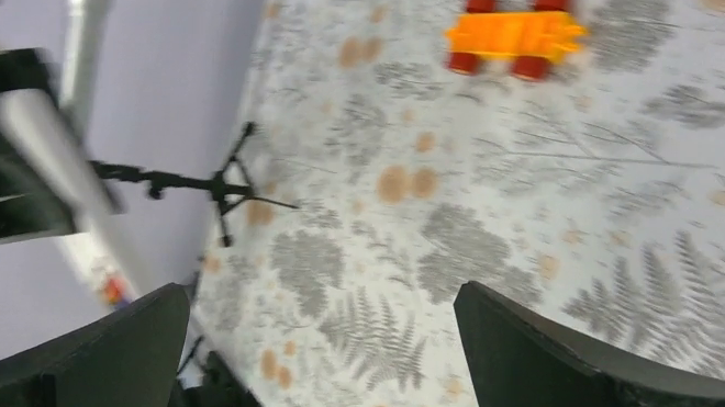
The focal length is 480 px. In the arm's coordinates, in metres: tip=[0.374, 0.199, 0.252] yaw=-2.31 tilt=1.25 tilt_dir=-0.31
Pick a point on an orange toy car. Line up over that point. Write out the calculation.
Orange toy car: pixel (527, 37)
Going straight down, the gripper lands at: (629, 298)
Error right in the picture: about -0.038 m
Error up in the picture: about 0.191 m
Picture right, in the arm's axes = (cos(yaw), sin(yaw)) = (cos(-2.31), sin(-2.31)) = (-0.674, -0.739)
Picture up, in the arm's axes = (-sin(yaw), cos(yaw)) = (0.739, -0.674)
Move = error right * picture right + error up * picture up = -0.038 * (-0.674, -0.739) + 0.191 * (0.739, -0.674) = (0.167, -0.101) m
Target = tip + move = (0.374, 0.199) + (0.167, -0.101) = (0.541, 0.098) m
Distance to move = sqrt(0.167^2 + (-0.101)^2) = 0.195 m
Lined up before moving (within 0.02 m)? 0.195 >= 0.02, so no
